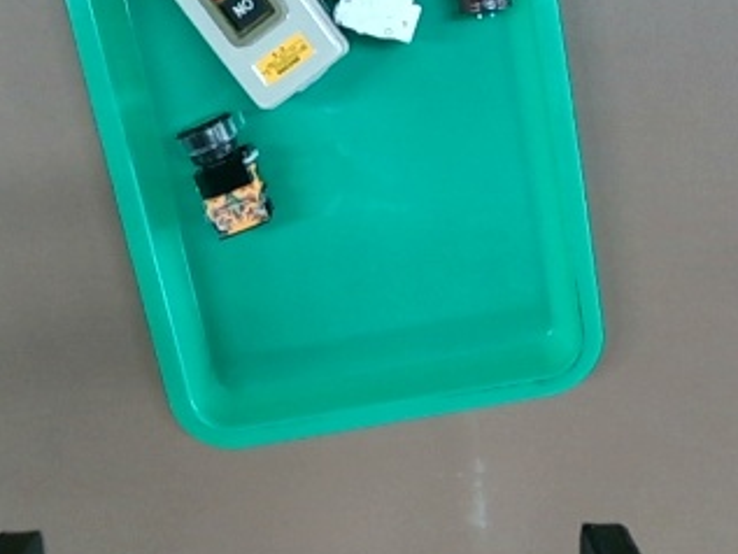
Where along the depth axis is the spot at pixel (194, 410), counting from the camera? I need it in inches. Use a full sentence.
As far as I can tell, the spot at pixel (194, 410) is 21.9 in from the camera.
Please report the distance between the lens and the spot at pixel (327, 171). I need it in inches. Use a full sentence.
In this image, the depth of the spot at pixel (327, 171) is roughly 21.0 in.
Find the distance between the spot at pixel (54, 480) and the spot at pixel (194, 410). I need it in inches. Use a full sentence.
The estimated distance from the spot at pixel (194, 410) to the spot at pixel (54, 480) is 4.8 in.
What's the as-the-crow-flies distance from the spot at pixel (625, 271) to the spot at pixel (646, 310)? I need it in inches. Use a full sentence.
Measured in 3D, the distance from the spot at pixel (625, 271) to the spot at pixel (646, 310) is 1.2 in.
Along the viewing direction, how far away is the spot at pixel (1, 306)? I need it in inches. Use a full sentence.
The spot at pixel (1, 306) is at a depth of 22.3 in.
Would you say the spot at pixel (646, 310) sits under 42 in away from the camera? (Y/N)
Y
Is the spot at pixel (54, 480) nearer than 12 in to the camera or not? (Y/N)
N
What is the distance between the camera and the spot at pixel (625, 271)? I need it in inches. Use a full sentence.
The z-distance from the camera to the spot at pixel (625, 271) is 21.8 in.
